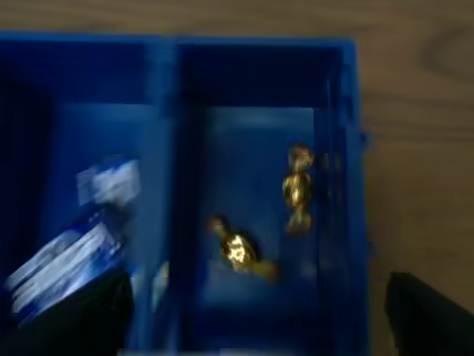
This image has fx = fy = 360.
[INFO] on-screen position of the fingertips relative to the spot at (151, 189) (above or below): Below.
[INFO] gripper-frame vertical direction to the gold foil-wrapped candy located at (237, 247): Down.
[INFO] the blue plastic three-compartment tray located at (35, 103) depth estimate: 0.227 meters.
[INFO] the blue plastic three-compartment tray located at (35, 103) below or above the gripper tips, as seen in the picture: Above.
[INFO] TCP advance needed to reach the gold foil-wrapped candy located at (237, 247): 0.103 meters.
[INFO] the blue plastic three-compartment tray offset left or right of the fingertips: Left 0.146 meters.
